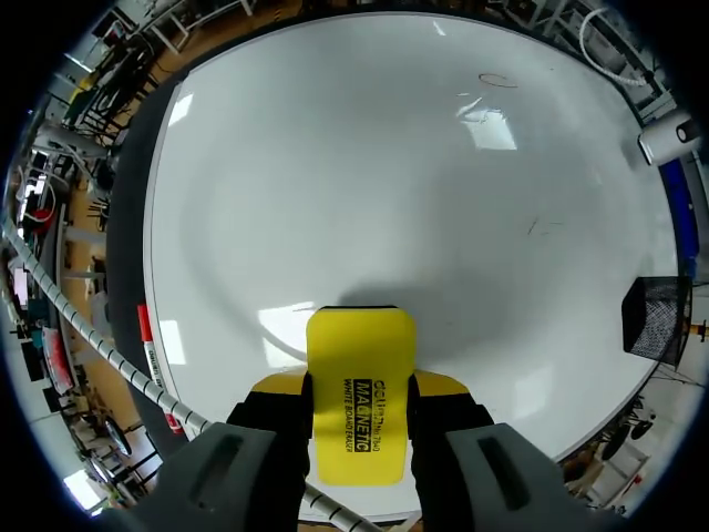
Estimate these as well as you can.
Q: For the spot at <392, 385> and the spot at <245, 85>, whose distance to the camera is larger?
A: The spot at <245, 85> is further away.
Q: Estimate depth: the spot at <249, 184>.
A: Depth: 6.0 inches.
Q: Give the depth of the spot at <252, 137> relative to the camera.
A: The camera is 6.1 inches from the spot at <252, 137>.
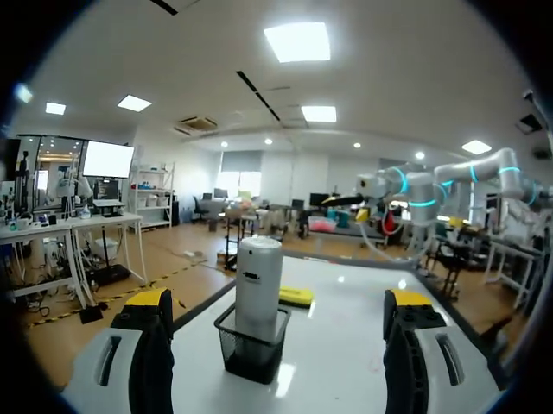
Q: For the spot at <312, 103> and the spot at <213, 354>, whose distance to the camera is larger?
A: The spot at <312, 103> is further away.
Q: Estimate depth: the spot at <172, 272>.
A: Depth: 75.1 inches.
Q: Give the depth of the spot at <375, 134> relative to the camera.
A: The camera is 132.1 inches from the spot at <375, 134>.
